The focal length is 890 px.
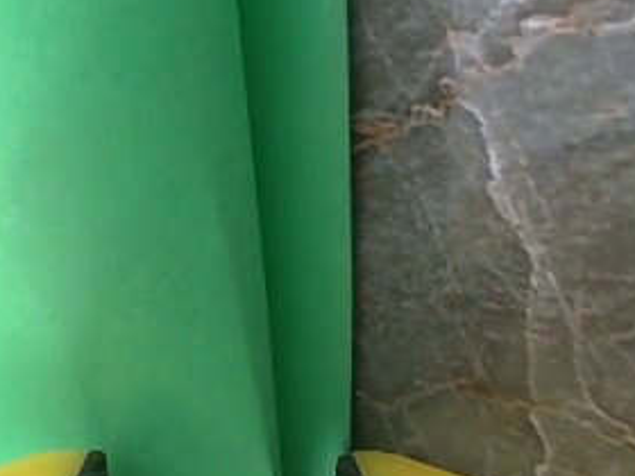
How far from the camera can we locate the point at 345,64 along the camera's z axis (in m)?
0.079

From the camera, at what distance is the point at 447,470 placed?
0.088 metres

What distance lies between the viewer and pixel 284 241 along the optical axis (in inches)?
3.23

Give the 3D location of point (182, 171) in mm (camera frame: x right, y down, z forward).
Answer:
(-12, -6, 74)

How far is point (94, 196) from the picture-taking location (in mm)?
75

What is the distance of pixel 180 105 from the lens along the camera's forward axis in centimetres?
7.3

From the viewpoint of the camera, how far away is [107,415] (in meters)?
0.086

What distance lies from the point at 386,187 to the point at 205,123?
0.019 meters

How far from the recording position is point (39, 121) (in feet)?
0.238

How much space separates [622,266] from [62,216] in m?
0.046

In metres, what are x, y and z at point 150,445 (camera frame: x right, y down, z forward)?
(-0.016, 0.020, 0.086)

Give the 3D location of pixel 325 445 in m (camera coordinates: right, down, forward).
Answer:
(0.001, 0.020, 0.088)

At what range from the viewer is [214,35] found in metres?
0.072

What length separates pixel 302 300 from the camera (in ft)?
0.275

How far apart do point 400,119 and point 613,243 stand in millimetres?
21

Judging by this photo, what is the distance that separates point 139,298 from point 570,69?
0.041 metres
